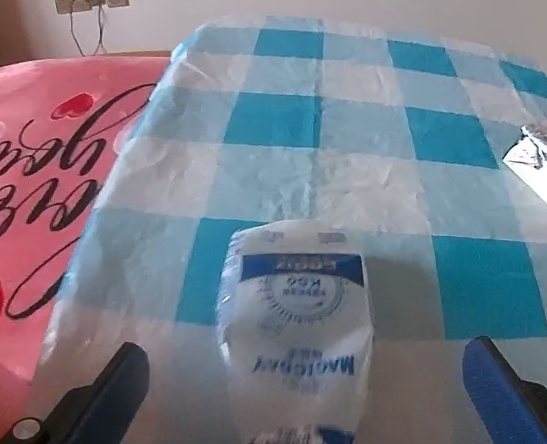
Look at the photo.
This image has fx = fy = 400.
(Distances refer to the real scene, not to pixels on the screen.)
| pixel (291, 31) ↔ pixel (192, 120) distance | 15 cm. |
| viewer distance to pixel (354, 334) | 13 cm. |
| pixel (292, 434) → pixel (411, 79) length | 26 cm. |
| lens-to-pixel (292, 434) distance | 11 cm. |
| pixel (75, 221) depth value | 33 cm. |
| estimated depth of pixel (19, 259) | 30 cm. |
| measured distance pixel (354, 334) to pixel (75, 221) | 29 cm. |
